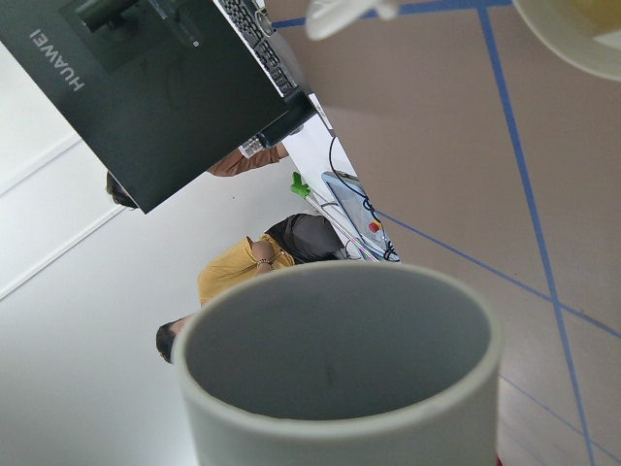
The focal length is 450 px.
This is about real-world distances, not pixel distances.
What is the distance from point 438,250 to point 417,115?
308mm

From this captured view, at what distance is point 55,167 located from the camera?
7.793ft

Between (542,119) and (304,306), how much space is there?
0.350 m

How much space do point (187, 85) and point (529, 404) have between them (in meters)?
0.924

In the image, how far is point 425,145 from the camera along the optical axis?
59.1cm

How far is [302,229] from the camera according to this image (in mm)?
2004

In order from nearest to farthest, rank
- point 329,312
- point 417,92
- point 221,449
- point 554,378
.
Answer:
point 221,449 < point 329,312 < point 417,92 < point 554,378

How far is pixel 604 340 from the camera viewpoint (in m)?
0.557

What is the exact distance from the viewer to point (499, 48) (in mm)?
387

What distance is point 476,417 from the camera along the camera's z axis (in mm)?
103

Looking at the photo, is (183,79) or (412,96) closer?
(412,96)

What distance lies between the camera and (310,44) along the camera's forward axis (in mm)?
660

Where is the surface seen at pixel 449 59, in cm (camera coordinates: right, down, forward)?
(13.7, -17.1, 44.6)

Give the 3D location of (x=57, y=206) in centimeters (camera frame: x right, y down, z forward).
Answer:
(-138.6, -13.8, 244.7)

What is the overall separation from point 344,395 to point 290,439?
0.074 metres

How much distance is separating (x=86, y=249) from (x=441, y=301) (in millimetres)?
2796

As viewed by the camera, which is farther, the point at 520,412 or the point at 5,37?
the point at 520,412

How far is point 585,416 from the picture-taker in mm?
755

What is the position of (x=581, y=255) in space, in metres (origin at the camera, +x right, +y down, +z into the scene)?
(0.291, 0.026, 0.483)

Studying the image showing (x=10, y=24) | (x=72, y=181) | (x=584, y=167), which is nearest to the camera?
(x=584, y=167)

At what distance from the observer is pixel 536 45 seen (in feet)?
1.169

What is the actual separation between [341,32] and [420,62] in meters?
0.137

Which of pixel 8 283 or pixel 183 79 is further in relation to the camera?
pixel 8 283
